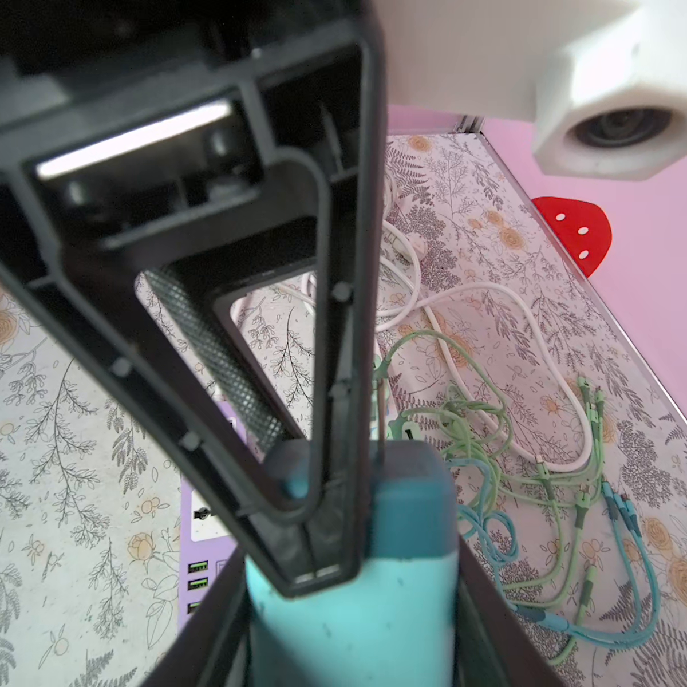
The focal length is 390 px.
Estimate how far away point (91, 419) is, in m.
0.330
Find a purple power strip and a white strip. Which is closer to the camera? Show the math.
Purple power strip: pixel (208, 547), depth ≈ 27.3 cm
White strip: pixel (208, 113), depth ≈ 4.6 cm
Compare the depths: 4.6 < 27.3
Closer: white strip
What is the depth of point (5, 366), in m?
0.337
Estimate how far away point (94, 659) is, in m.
0.257
